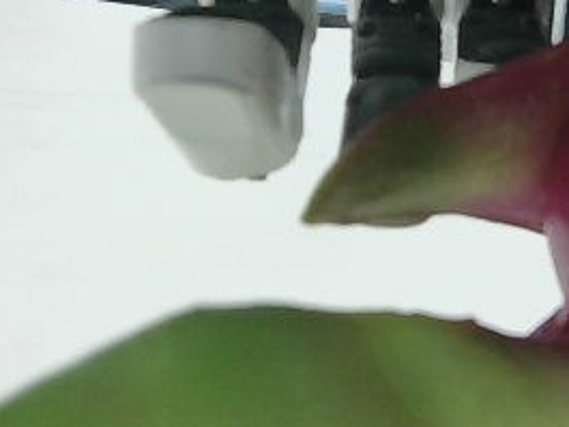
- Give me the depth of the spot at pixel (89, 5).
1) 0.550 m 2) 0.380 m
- 1)
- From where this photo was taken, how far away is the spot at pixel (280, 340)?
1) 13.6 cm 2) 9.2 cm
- 2)
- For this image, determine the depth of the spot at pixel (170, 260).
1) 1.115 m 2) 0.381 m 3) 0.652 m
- 2)
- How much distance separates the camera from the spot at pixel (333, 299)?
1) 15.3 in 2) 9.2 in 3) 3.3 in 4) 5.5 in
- 1)
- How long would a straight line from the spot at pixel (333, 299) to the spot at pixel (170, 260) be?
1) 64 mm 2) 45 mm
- 1)
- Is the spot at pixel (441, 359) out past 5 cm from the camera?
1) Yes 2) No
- 1)
